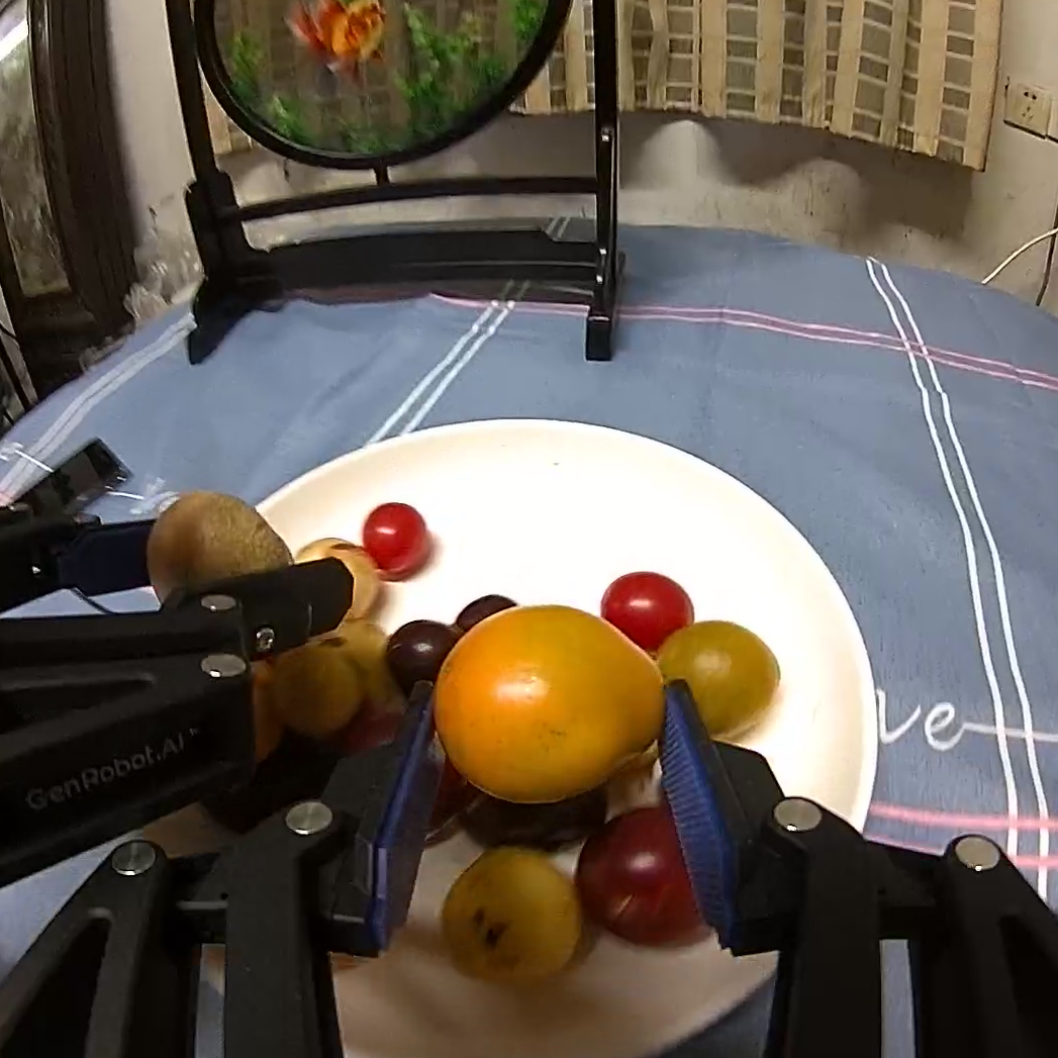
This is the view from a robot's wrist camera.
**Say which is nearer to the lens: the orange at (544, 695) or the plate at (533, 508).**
Pretty sure it's the orange.

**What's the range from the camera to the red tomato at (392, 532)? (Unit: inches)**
About 9.5 inches from the camera.

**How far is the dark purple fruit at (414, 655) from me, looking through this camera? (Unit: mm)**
It's about 181 millimeters away.

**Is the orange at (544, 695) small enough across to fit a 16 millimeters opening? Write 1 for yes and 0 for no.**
0

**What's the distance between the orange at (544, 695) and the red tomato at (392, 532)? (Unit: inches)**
Somewhere around 6.3 inches.

